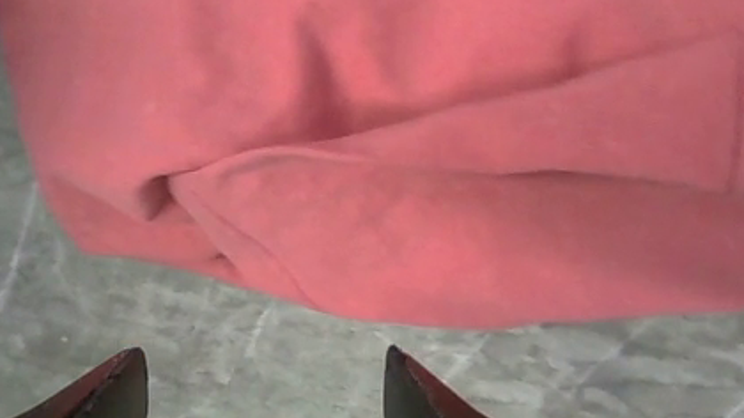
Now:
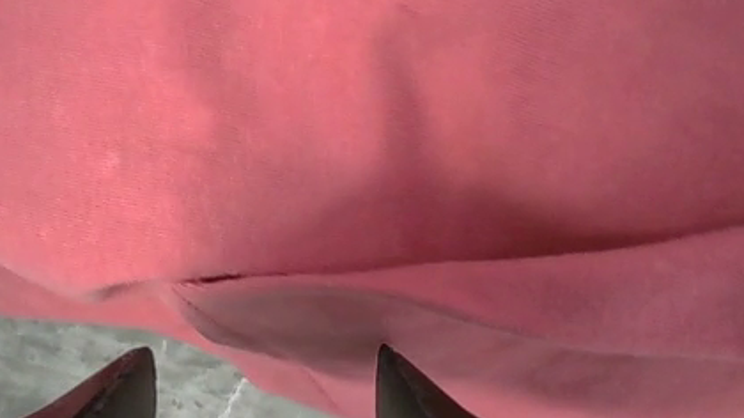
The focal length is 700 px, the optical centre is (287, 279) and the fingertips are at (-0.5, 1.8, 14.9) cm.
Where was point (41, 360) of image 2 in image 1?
[123, 314]
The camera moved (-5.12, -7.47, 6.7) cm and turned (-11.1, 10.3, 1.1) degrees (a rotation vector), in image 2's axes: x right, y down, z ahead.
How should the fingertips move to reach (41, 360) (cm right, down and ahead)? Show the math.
Match in image 1: (123, 314)
Lens distortion: small
Without the rotation = (123, 314) rotated by (11.1, -10.3, -1.1) degrees = (-20, 180)
Disparity in y = 180 − 360 = -180 px
Pixels from centre = 180 − 279 = -99 px
Depth = (focal length × move down − pixels from centre × move ahead) ÷ disparity = (700 × (-7.47) − (-99) × 6.7) ÷ (-180) = (-5229 − (-663.3)) ÷ (-180) = -4565.7 ÷ (-180) = 25.4 cm
Right of the camera = (x − centre x) × depth ÷ focal length = (41 − 287) × 25.4 ÷ 700 = -8.9 cm
Down from the camera = (y − centre y) × depth ÷ focal length = (360 − 279) × 25.4 ÷ 700 = 2.9 cm
Offset = (right, down, depth) − fingertips = (-8.9, 2.9, 25.4) − (-0.5, 1.8, 14.9) = (-8.4, 1.1, 10.5) cm
Would the fingertips close on that exact spot? no
